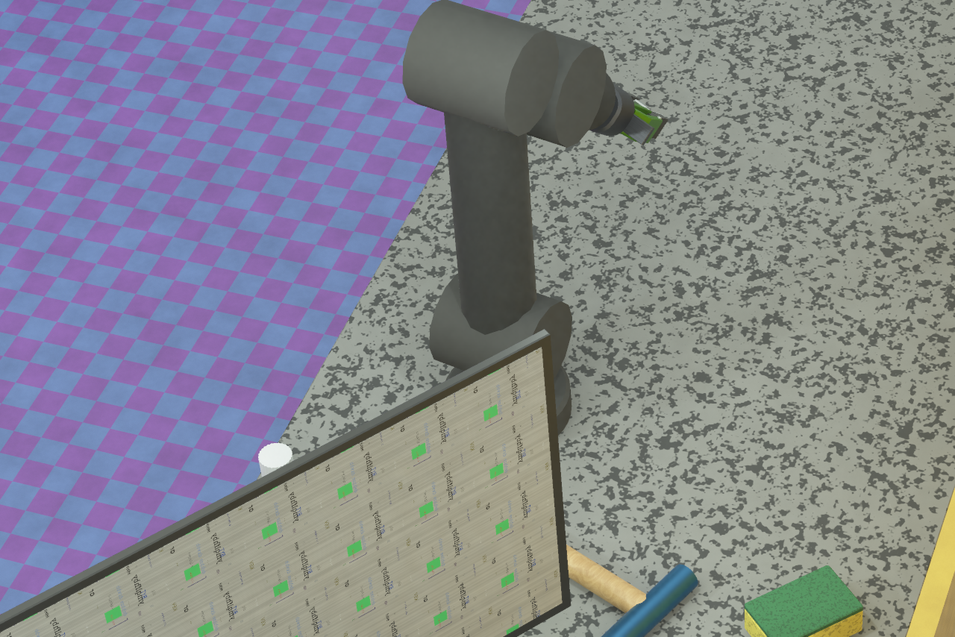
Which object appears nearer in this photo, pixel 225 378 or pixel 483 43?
pixel 483 43

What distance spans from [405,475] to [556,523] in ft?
0.650

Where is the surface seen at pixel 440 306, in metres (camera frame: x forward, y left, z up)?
(2.520, 0.035, 0.012)

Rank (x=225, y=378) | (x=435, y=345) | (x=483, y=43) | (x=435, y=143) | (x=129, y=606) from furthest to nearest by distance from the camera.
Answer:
(x=435, y=143)
(x=225, y=378)
(x=435, y=345)
(x=483, y=43)
(x=129, y=606)

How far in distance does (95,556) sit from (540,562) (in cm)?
135.4

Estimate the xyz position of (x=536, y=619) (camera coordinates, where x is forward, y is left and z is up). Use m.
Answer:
(2.240, -0.050, -0.256)

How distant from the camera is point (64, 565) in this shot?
11.222 feet

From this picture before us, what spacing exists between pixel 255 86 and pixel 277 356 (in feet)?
1.999

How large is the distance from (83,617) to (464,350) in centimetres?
69.0

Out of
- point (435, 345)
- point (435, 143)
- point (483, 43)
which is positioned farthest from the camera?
point (435, 143)

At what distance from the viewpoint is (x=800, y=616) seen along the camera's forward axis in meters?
2.361

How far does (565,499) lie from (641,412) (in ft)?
0.444

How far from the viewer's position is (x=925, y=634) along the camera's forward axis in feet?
6.633

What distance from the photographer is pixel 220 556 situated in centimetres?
195.7

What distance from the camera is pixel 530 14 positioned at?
10.115 feet

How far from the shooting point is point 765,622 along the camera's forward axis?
2.359 metres

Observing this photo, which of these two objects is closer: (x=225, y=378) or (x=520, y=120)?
(x=520, y=120)

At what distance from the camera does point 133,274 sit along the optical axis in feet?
12.518

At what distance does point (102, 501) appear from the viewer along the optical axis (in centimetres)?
349.7

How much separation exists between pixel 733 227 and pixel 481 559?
0.758 m

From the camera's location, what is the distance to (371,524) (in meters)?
2.038

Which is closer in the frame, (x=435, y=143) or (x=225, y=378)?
(x=225, y=378)

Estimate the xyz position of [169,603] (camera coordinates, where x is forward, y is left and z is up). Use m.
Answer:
(1.954, 0.228, -0.211)
